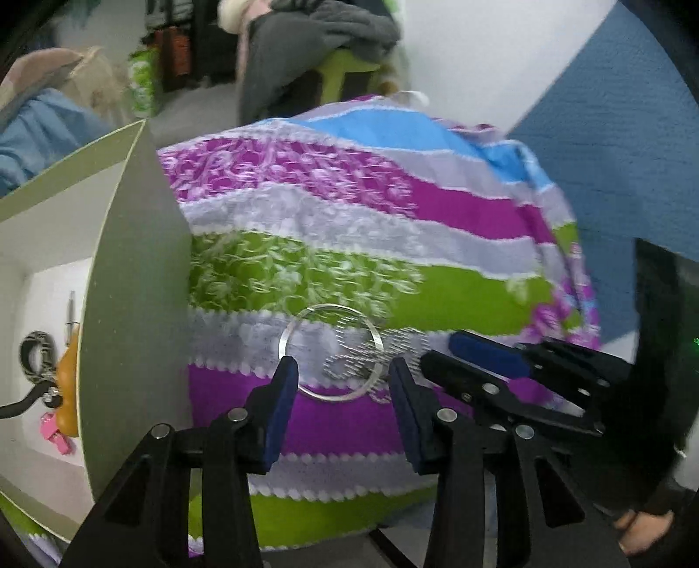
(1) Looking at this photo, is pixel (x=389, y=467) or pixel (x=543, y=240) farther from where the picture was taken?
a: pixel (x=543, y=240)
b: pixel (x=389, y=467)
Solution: a
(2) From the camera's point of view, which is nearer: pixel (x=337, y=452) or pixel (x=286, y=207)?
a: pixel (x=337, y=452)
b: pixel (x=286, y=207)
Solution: a
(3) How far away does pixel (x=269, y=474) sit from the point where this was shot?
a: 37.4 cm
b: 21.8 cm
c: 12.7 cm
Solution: c
